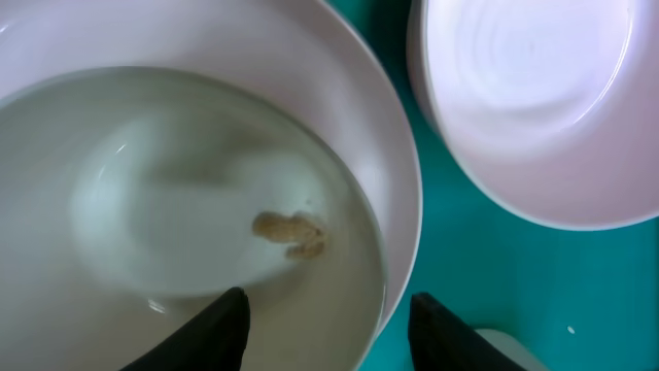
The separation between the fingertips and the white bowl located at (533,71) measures 12cm.
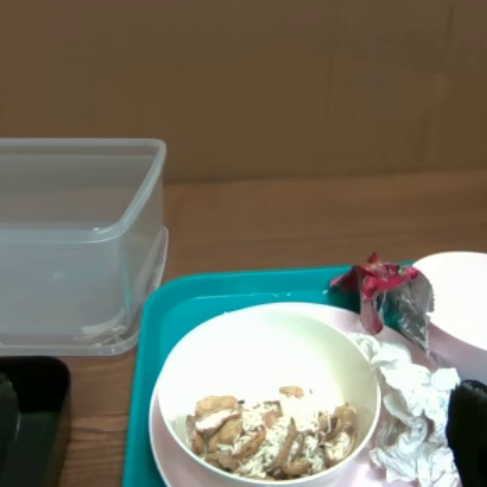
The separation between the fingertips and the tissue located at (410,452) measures 19cm.
